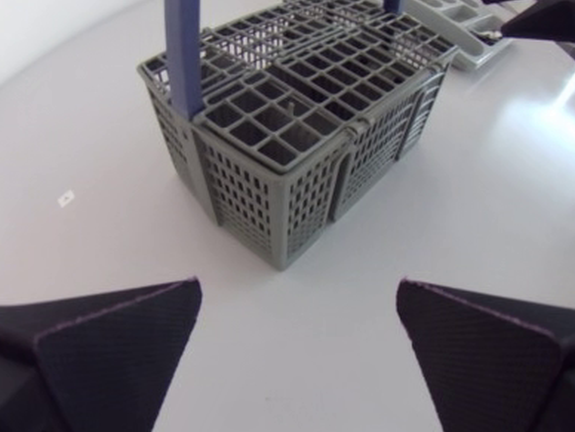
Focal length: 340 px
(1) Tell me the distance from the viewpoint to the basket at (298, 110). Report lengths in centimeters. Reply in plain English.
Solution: The basket at (298, 110) appears at a camera distance of 18.4 cm.
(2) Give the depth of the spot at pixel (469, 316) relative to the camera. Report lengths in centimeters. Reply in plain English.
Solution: Relative to the camera, the spot at pixel (469, 316) sits at a depth of 6.6 cm.
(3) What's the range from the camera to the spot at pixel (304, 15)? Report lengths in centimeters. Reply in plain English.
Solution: The depth of the spot at pixel (304, 15) is 24.4 cm.
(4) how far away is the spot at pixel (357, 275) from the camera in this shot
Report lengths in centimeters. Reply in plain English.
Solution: The distance from the camera to the spot at pixel (357, 275) is 25.4 cm.
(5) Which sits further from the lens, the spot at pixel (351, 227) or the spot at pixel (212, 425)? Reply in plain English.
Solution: Of the spot at pixel (212, 425) and the spot at pixel (351, 227), the more distant from the viewpoint is the spot at pixel (351, 227).
